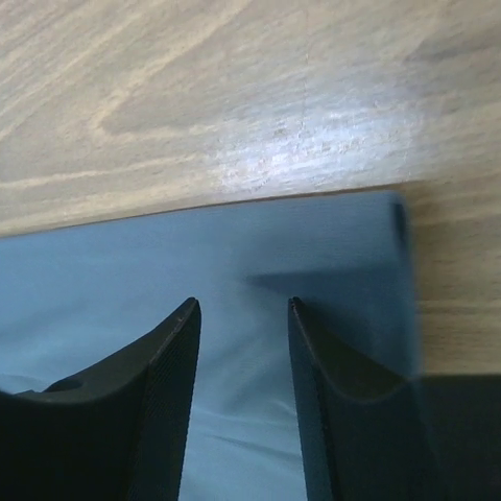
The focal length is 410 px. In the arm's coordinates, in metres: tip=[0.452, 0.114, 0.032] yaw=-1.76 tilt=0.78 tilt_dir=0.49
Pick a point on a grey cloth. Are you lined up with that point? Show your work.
Grey cloth: pixel (27, 310)
Spot straight below the gripper: (263, 293)
Error right in the picture ≈ -0.179 m
Error up in the picture ≈ -0.049 m
Picture right, in the arm's axes = (cos(yaw), sin(yaw)) = (cos(-1.76), sin(-1.76)) = (-0.188, -0.982)
Picture up, in the arm's axes = (-sin(yaw), cos(yaw)) = (0.982, -0.188)
Move = error right * picture right + error up * picture up = -0.179 * (-0.188, -0.982) + (-0.049) * (0.982, -0.188) = (-0.014, 0.185) m
New position = tip + move = (0.452, 0.114) + (-0.014, 0.185) = (0.438, 0.299) m
Distance to move = sqrt((-0.014)^2 + 0.185^2) = 0.186 m
Lined up (within 0.02 m)? 0.186 >= 0.02, so no
